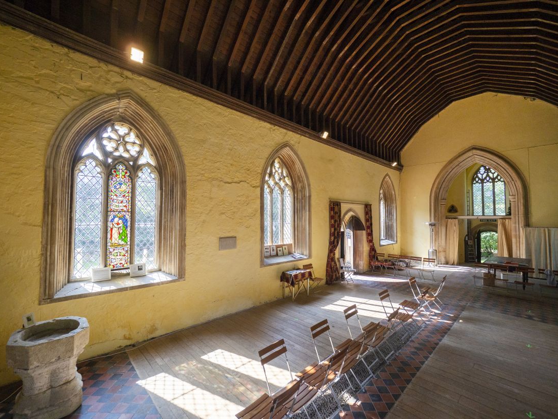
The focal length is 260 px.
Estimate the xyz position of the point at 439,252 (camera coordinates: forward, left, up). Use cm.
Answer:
(1356, -841, -227)

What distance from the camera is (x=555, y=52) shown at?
717 centimetres

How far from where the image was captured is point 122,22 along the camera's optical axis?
507 cm

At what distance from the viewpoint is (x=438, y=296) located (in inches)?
319

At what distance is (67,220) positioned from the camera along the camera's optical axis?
4546 millimetres

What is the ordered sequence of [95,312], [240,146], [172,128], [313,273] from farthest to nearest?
[313,273], [240,146], [172,128], [95,312]

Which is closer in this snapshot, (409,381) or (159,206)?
(409,381)

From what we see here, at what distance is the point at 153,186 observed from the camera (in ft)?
19.0

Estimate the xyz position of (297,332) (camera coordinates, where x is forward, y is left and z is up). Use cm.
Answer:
(540, -38, -255)

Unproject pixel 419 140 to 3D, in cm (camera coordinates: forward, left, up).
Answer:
(1382, -750, 366)

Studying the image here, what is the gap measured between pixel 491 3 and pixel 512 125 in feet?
24.1

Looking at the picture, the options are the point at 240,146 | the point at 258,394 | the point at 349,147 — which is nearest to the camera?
the point at 258,394

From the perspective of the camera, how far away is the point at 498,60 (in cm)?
842

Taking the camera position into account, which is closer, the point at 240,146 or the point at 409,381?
the point at 409,381

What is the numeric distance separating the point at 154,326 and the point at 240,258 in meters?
2.34

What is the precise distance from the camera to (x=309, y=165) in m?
8.77

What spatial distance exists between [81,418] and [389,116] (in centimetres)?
1295

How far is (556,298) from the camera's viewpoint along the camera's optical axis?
7911 mm

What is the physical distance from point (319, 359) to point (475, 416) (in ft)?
6.74

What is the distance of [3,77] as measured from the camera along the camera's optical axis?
152 inches

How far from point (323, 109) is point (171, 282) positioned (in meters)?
7.45

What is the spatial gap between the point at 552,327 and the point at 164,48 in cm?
1049
